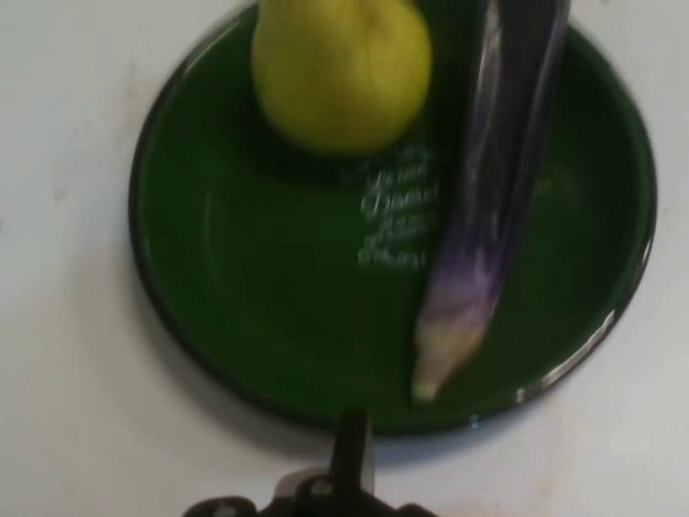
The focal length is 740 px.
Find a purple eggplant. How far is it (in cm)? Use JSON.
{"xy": [492, 211], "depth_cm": 31.2}
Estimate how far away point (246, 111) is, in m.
0.36
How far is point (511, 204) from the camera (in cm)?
31.3
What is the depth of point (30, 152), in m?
0.36
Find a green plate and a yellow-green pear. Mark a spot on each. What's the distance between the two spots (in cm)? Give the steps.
Green plate: pixel (246, 282), depth ≈ 33.0 cm
Yellow-green pear: pixel (341, 68), depth ≈ 30.4 cm
Difference in the image plane ≈ 9.7 cm
Depth difference = 33.0 − 30.4 = 2.6 cm
Distance = √(difference in the image plane² + depth difference²) = √(9.7² + 2.6²) = 10.0 cm
